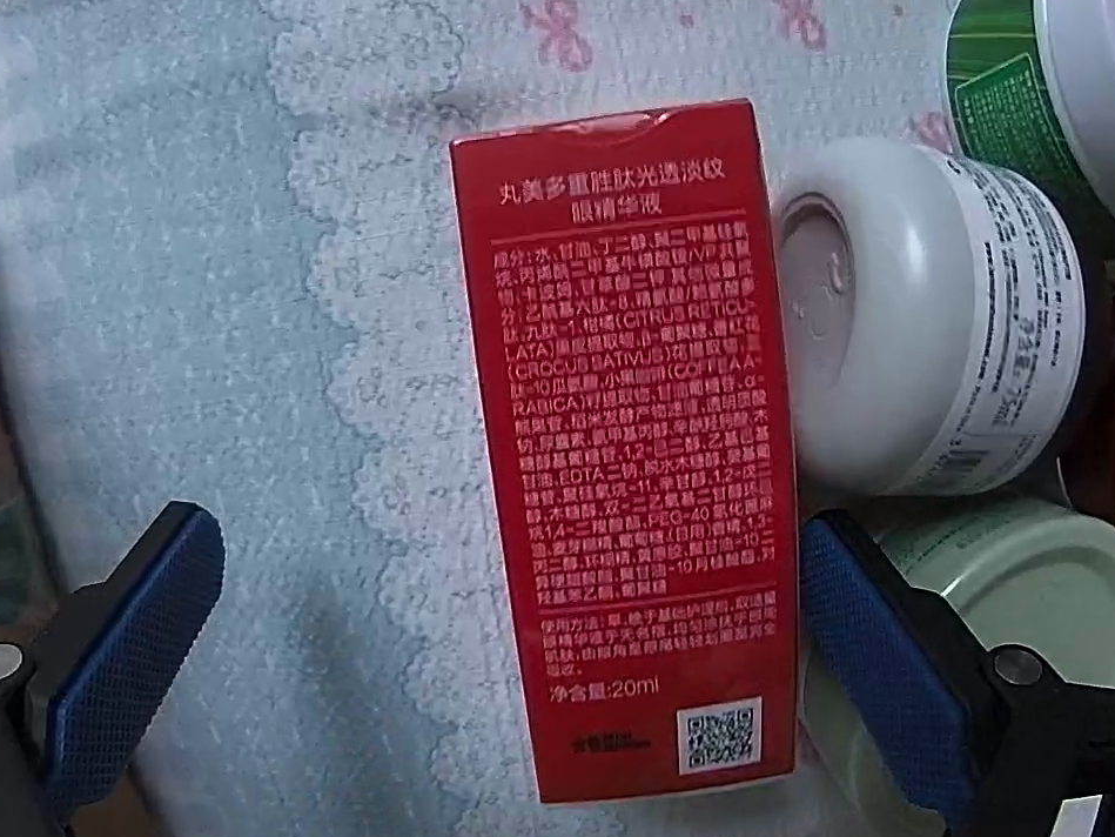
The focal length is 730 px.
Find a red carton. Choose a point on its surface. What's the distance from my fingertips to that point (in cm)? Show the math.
Where the fingertips would meet: pixel (511, 502), depth ≈ 13.1 cm
Red carton: pixel (618, 242), depth ≈ 8.9 cm
Ahead = object depth − fingertip depth = 8.9 − 13.1 = -4.2 cm
Right of the fingertips ≈ 1.3 cm
Down from the fingertips ≈ -4.3 cm
Total distance = √(ahead² + right² + down²) = √((-4.2)² + 1.3² + (-4.3)²) = 6.1 cm
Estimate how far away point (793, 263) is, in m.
0.102
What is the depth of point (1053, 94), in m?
0.091
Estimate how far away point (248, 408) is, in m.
0.132
